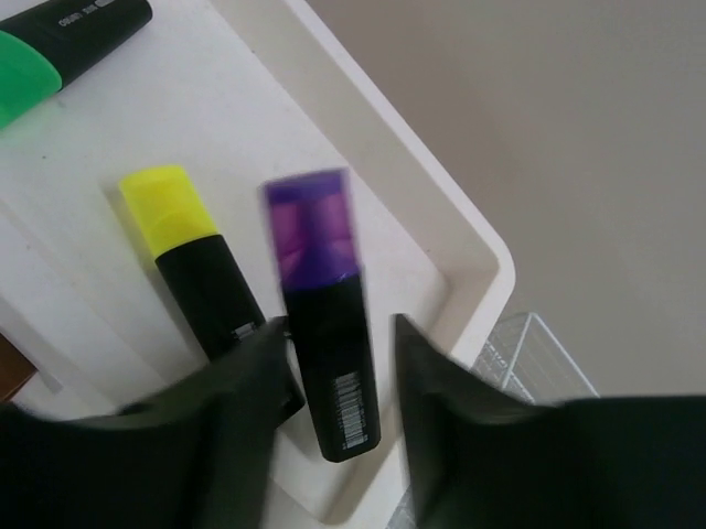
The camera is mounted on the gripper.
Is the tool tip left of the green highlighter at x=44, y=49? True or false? False
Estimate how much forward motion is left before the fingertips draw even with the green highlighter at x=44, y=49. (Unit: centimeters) About 7.8 cm
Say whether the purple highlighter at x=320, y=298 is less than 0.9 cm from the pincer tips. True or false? False
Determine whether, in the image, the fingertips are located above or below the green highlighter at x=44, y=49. Below
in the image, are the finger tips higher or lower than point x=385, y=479 Higher
